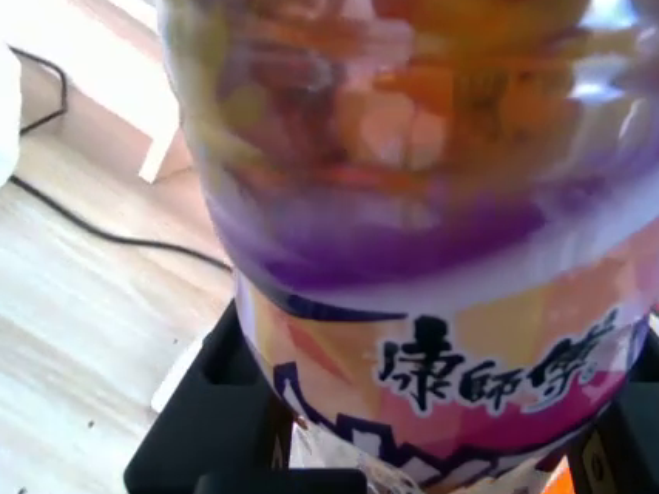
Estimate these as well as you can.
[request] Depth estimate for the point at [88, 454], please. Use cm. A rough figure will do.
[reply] 32 cm
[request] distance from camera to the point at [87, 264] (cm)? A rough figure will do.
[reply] 45 cm
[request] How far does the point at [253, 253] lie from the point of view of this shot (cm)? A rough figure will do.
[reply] 6 cm
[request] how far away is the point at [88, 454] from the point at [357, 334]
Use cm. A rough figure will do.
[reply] 32 cm
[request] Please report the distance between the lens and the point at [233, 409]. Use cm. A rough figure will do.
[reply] 8 cm
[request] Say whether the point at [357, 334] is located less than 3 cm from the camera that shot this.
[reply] Nope
